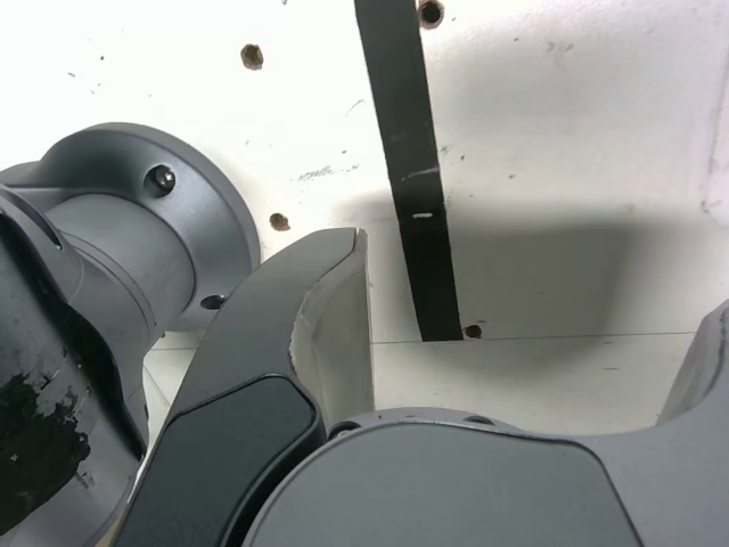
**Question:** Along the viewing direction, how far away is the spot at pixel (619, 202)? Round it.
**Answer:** about 17cm

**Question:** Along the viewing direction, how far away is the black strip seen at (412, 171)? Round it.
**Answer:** about 17cm

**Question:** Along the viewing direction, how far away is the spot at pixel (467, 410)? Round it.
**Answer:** about 24cm

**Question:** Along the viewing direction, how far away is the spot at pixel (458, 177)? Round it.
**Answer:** about 17cm

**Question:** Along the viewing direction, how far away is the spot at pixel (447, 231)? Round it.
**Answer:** about 18cm

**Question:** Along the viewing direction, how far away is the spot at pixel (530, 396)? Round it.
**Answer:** about 23cm

